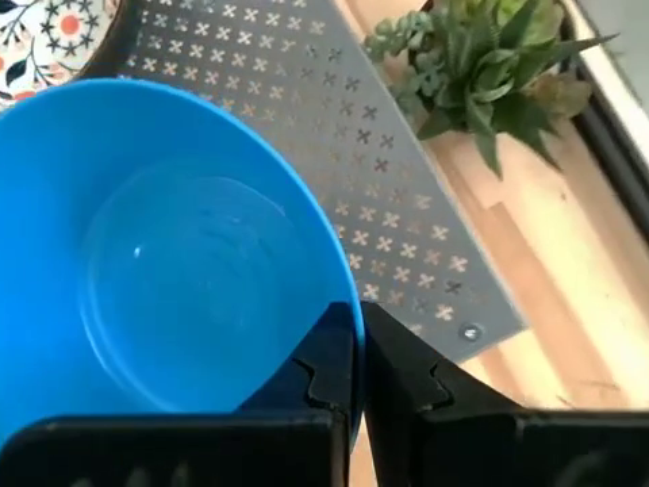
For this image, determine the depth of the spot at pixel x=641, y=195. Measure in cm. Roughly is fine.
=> Approximately 30 centimeters.
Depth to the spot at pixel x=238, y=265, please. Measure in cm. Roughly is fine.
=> Approximately 15 centimeters.
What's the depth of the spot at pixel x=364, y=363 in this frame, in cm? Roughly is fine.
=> Approximately 9 centimeters.
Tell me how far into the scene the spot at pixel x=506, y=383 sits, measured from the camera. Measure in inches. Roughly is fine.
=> Approximately 13 inches.
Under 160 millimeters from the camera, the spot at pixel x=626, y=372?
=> No.
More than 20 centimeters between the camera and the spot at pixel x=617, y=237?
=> Yes.
